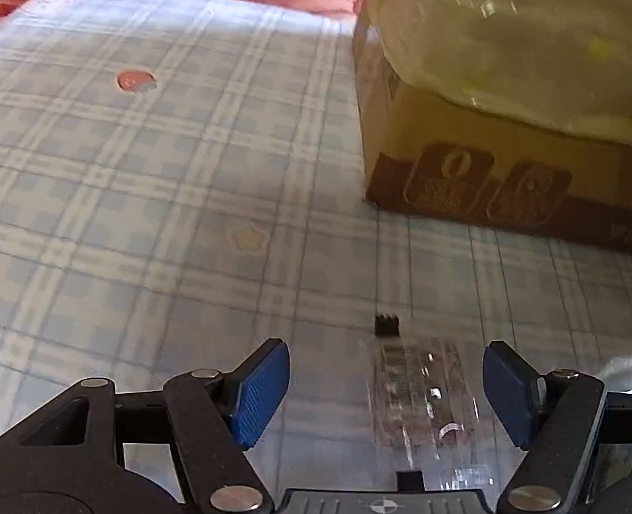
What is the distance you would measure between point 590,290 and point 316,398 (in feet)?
0.55

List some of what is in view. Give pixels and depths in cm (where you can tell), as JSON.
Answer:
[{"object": "clear-wrapped dark snack bar", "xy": [429, 402]}, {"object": "checked tablecloth", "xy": [91, 180], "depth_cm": 23.6}]

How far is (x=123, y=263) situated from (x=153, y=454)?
8.8 cm

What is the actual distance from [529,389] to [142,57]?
320mm

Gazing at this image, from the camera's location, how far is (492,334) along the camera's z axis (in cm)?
22.1

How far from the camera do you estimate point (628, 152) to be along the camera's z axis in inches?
8.14

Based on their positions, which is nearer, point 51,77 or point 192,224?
point 192,224

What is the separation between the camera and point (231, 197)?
0.25 m

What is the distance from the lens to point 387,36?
213 mm

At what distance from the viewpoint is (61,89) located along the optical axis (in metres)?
0.28

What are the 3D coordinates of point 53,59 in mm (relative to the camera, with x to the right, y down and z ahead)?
(-188, -132, 297)

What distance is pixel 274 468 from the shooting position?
0.17m

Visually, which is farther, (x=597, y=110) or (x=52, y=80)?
(x=52, y=80)

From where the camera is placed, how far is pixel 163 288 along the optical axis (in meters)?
0.21

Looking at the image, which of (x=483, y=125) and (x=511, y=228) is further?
(x=511, y=228)

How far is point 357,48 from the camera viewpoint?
0.35 meters

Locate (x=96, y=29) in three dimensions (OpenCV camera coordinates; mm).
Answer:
(-172, -168, 329)

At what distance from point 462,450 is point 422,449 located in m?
0.02
